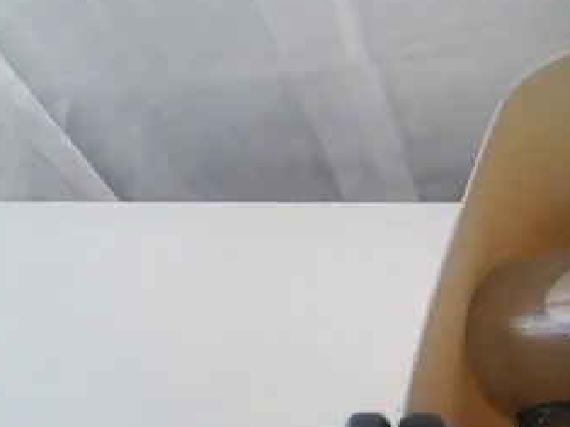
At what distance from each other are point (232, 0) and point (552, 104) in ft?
0.74

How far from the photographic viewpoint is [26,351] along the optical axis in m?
0.57

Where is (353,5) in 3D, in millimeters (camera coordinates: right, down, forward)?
(41, -124, 508)

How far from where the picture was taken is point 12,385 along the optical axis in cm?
55.4

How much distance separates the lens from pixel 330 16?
1.702 feet

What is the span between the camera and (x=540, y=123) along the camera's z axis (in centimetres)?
38.6

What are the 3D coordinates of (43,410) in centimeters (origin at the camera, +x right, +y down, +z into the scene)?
(-14.8, 12.2, 53.6)

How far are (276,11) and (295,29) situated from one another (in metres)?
0.02

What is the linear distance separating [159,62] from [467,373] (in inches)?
12.73

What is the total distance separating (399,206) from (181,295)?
154 millimetres

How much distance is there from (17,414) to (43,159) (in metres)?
0.24

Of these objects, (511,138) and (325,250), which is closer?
(511,138)

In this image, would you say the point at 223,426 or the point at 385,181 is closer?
the point at 223,426

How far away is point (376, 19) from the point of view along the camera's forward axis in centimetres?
51.2

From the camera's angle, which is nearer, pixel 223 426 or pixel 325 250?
pixel 223 426

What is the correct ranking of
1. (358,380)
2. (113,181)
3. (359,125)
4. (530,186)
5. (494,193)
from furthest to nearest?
(113,181) > (359,125) > (358,380) > (530,186) > (494,193)

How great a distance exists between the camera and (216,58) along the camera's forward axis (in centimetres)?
57.3

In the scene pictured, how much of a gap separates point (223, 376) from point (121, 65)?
9.05 inches

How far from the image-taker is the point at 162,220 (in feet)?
1.97

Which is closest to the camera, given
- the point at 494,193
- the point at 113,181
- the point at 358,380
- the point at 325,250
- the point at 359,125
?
the point at 494,193

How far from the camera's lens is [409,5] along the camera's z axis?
1.633 feet

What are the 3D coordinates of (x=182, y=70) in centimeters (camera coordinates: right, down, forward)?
(-6.8, -9.7, 58.9)

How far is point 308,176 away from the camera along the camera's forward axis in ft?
2.14
